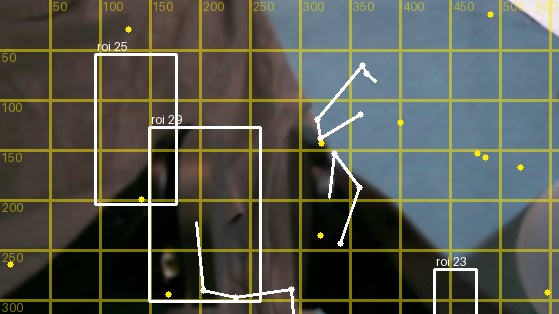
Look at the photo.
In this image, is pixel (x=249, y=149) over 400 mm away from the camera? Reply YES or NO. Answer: NO
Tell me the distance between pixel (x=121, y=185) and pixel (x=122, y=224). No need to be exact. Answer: approx. 152 mm
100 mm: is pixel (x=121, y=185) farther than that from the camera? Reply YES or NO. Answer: YES
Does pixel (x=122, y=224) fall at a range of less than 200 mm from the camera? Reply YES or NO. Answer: YES
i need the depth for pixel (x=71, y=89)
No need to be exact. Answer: approx. 235 mm
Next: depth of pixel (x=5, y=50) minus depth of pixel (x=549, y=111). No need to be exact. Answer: approx. 38 mm
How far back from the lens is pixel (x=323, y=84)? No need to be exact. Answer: approx. 222 mm
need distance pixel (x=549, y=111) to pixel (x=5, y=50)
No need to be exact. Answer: approx. 293 mm
